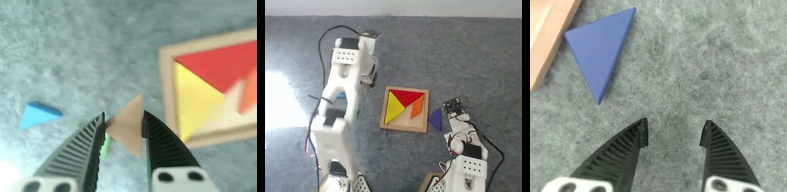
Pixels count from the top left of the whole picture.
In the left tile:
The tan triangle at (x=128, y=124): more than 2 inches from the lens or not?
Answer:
yes
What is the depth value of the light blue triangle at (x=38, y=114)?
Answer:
7.3 inches
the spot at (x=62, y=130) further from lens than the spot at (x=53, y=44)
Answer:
yes
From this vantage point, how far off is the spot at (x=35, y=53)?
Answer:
6.5 inches
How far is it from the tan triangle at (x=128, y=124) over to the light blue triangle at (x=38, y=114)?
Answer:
4.6 inches
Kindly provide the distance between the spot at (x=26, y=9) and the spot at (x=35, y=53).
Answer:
1.4 inches
